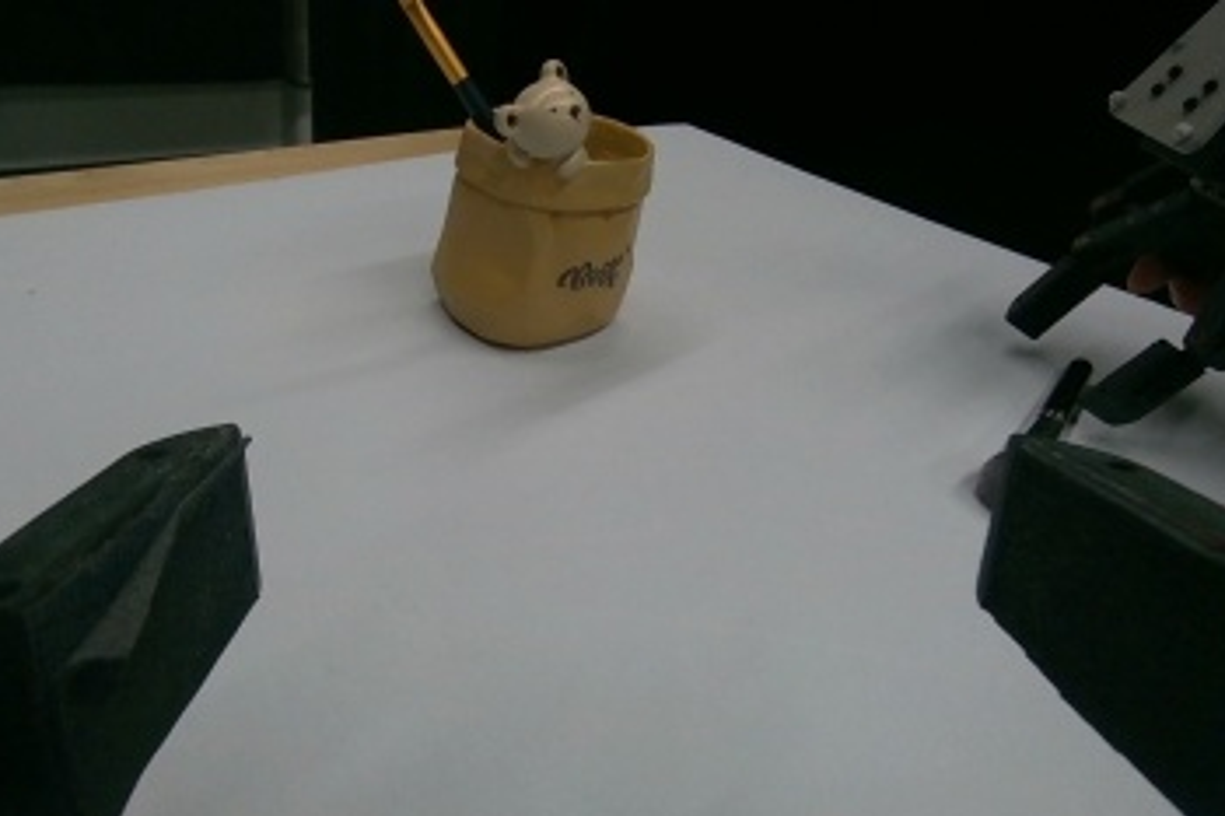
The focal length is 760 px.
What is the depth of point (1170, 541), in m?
0.065
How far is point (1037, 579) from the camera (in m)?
0.080
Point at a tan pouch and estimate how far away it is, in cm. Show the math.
Pixel: (530, 267)
Endpoints: (450, 210), (632, 248)
Size in the image = sqrt((632 - 450)^2 + (248 - 210)^2) = 186 px
Physical size ≈ 7.4 cm
Depth = focal length * physical size / size in the image = 760 * 7.4 / 186 = 30.2 cm
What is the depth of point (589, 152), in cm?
33.0
